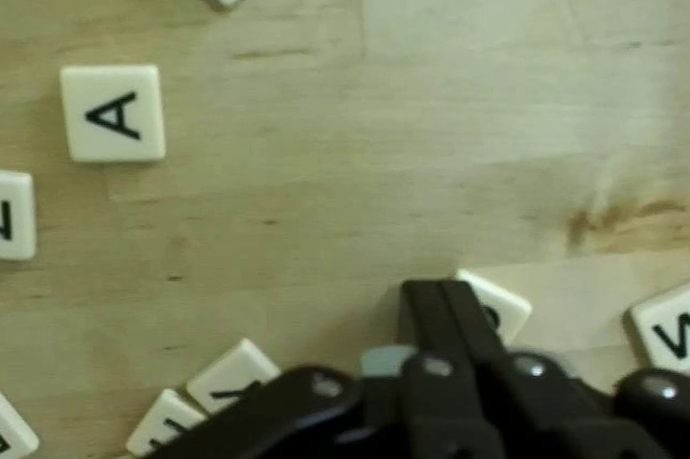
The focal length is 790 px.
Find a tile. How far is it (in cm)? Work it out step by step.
Pixel: (113, 103)
Edges: (65, 115), (162, 112)
Apparent span = √((162 - 65)² + (115 - 112)²) = 97 px
True span ≈ 1.9 cm
Depth = focal length · true span / apparent span = 790 · 1.9 / 97 = 15.5 cm
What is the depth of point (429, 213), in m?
0.167
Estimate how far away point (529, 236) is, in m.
0.169
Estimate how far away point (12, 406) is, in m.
0.189
